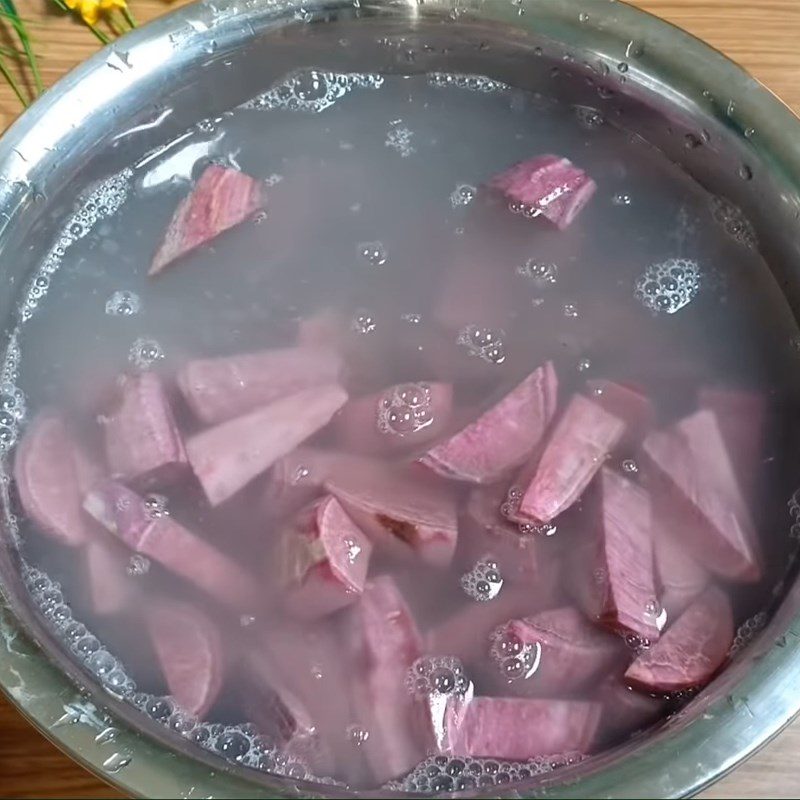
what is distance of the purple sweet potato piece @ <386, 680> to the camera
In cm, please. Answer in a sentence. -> The range from the camera to the purple sweet potato piece @ <386, 680> is 48.3 cm.
